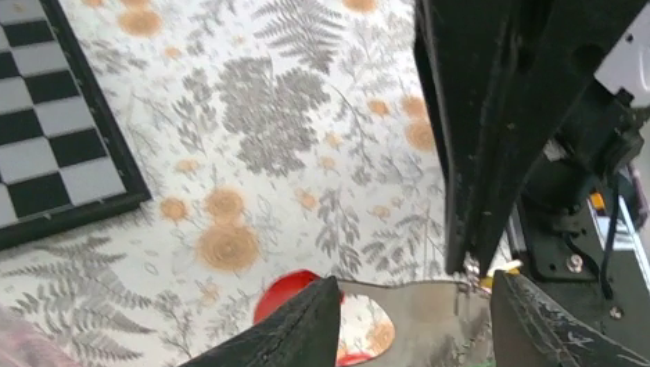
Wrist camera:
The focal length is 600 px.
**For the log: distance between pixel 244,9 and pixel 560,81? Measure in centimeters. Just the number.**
57.8

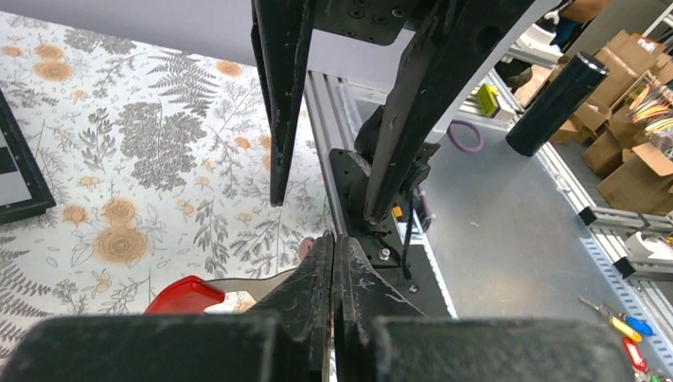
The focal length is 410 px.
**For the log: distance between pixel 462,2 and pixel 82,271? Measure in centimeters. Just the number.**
38.8

